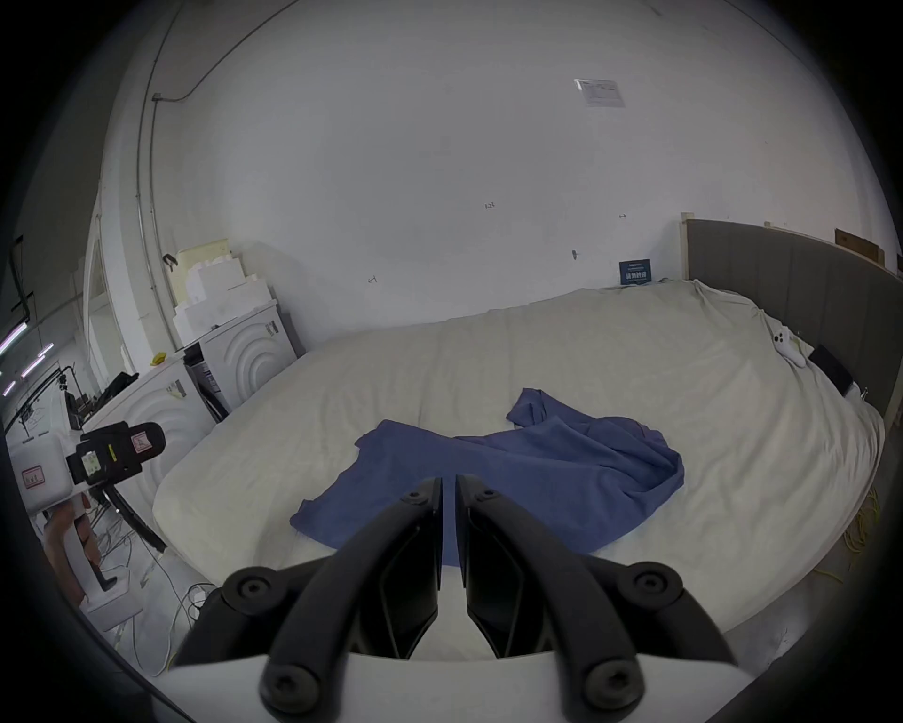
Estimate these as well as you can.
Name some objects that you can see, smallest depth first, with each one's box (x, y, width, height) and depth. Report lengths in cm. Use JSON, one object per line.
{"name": "blue cloth garment", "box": [290, 388, 394, 177], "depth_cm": 29.8}
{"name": "white washing machine", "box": [186, 300, 111, 112], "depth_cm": 100.0}
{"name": "dark blue box", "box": [619, 259, 33, 26], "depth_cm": 105.0}

